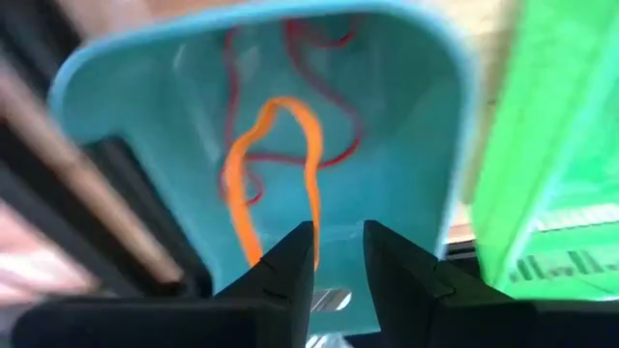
Where is the teal bin at pixel (x=140, y=90) left-right relative to the gripper fingers, and how far in centimeters?

left by 6.5

Where is the green basket at pixel (x=546, y=194) left-right relative to the gripper fingers, and how far in centimeters?

right by 6.9

Camera frame question: should the TCP go up or down to point at the green basket at pixel (x=546, y=194)?

up

Guess how far the green basket at pixel (x=546, y=194) is from the lens. Use centimeters. Number only.

10.4

Vertical offset of the teal bin at pixel (x=140, y=90) w.r.t. gripper axis, tool frame. Use centimeters.

up by 4.7

